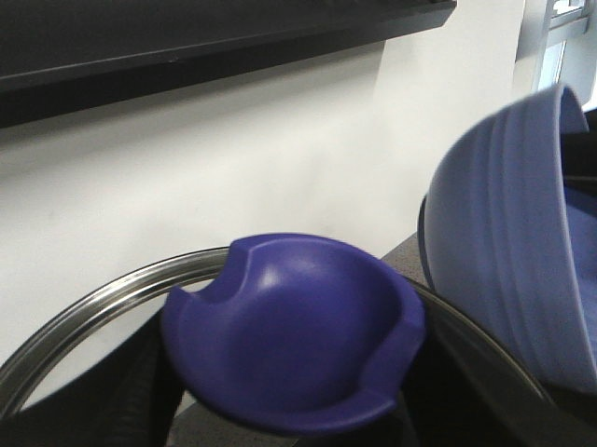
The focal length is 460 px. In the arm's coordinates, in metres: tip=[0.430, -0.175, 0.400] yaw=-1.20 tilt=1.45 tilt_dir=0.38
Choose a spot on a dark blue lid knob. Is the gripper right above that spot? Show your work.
Dark blue lid knob: pixel (294, 330)
Going straight down, the gripper lands at: (297, 335)
Error right in the image: about 0.000 m
Error up in the image: about -0.008 m
Image right, in the arm's axes = (cos(yaw), sin(yaw)) = (cos(-1.20), sin(-1.20)) = (0.362, -0.932)
Image up, in the arm's axes = (-sin(yaw), cos(yaw)) = (0.932, 0.362)
Move = error right * image right + error up * image up = 0.000 * (0.362, -0.932) + (-0.008) * (0.932, 0.362) = (-0.007, -0.003) m
Goal = tip + move = (0.430, -0.175) + (-0.007, -0.003) = (0.423, -0.178) m
Distance to move = sqrt((-0.007)^2 + (-0.003)^2) = 0.008 m
Lined up (within 0.02 m)? 0.008 < 0.02, so yes
